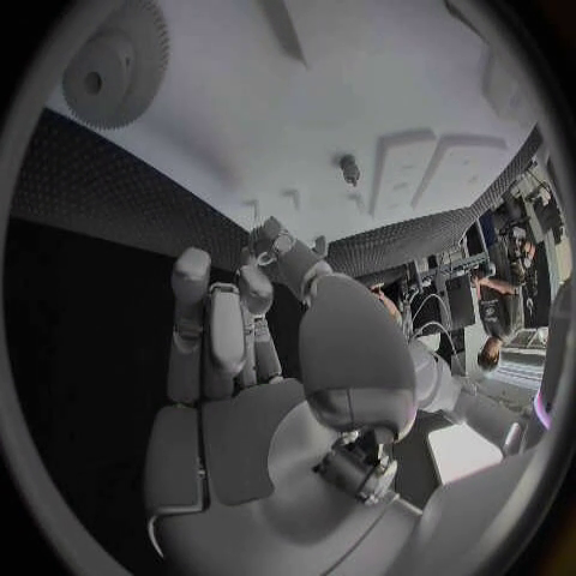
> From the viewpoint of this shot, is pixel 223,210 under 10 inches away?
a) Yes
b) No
a) Yes
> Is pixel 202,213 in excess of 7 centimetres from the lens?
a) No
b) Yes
b) Yes
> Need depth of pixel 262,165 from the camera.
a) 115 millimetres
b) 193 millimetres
a) 115 millimetres
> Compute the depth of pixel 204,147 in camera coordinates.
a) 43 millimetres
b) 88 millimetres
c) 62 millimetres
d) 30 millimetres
b) 88 millimetres
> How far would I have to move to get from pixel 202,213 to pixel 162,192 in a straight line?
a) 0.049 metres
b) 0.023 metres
a) 0.049 metres
